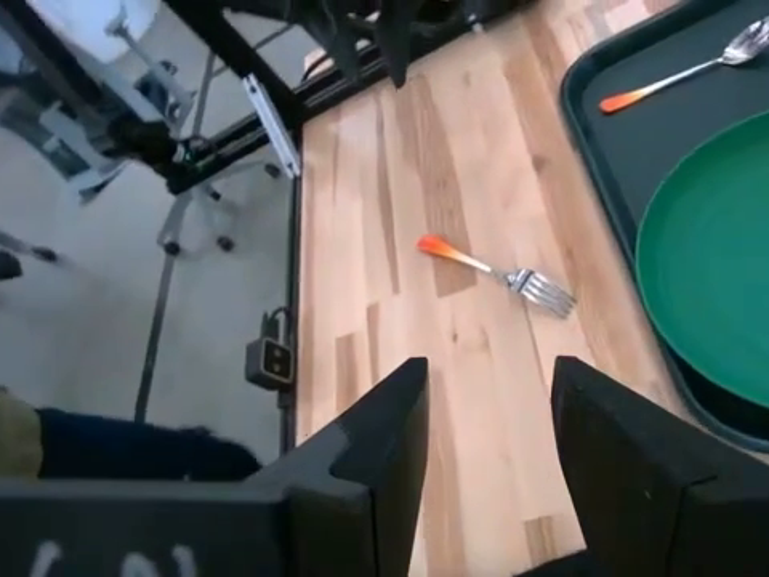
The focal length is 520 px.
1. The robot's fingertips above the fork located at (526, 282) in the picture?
no
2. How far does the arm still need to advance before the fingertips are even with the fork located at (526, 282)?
37 cm
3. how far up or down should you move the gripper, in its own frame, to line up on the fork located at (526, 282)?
down by 11 cm
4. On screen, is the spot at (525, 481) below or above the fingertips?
below
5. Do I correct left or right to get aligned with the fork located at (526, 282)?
right
